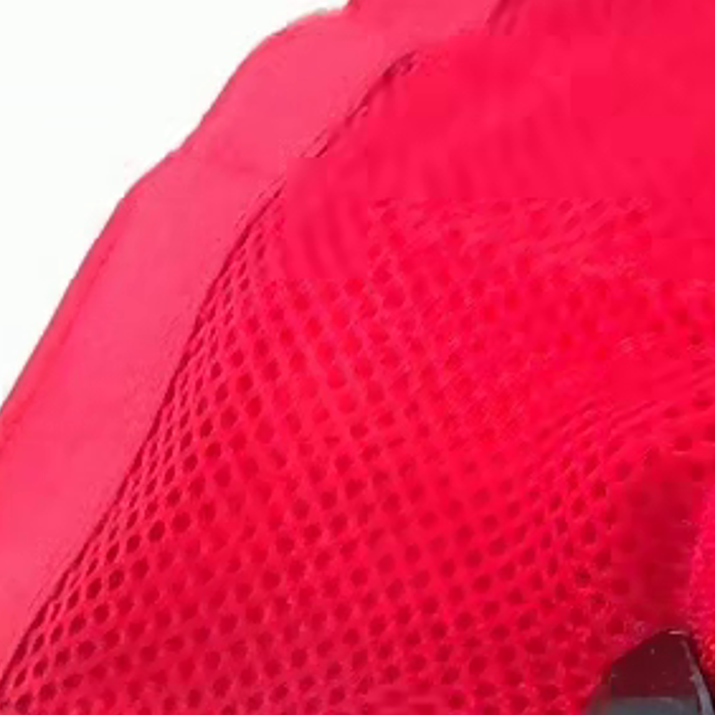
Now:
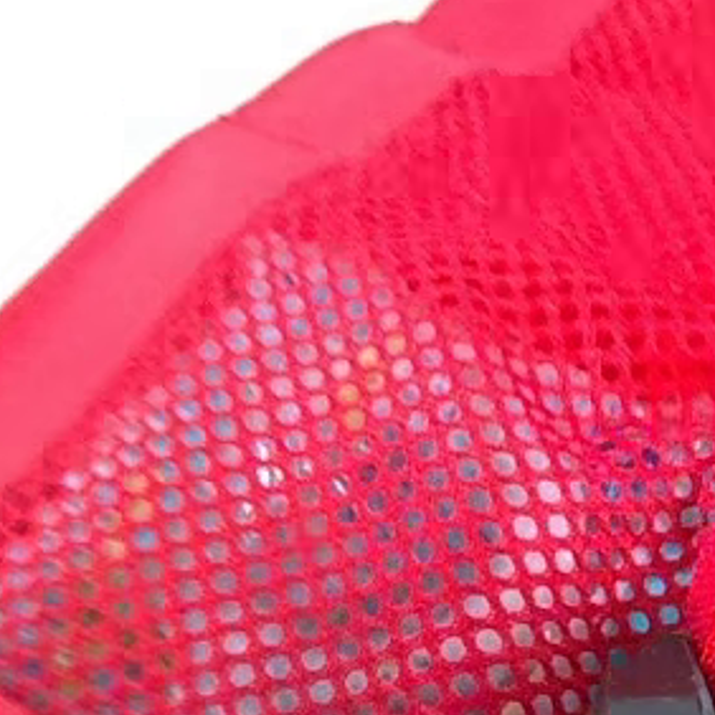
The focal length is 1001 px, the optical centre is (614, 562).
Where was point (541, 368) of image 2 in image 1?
moved
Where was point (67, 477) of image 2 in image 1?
moved
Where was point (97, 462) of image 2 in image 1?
moved
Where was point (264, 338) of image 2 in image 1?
moved
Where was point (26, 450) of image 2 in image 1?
moved
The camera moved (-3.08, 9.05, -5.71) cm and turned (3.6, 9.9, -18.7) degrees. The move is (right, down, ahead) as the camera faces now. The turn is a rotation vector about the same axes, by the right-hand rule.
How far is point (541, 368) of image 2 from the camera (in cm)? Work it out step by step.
Match in image 1: it moved, so can't triangulate
Depth ≈ 11.6 cm
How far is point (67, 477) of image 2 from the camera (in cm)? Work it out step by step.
Match in image 1: it moved, so can't triangulate
Depth ≈ 11.2 cm
